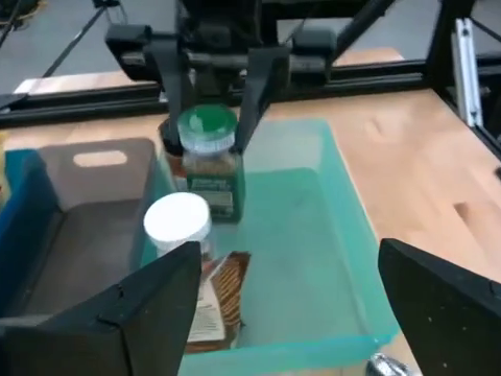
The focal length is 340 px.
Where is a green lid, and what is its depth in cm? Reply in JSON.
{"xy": [208, 121], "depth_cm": 23.5}
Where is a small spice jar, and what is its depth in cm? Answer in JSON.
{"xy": [213, 165], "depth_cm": 24.2}
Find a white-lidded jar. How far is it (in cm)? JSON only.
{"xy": [177, 219], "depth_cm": 22.9}
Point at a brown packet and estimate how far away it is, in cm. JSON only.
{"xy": [217, 320], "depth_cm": 21.0}
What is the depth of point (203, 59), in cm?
27.1
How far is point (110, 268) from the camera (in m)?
0.336
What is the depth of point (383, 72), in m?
0.565
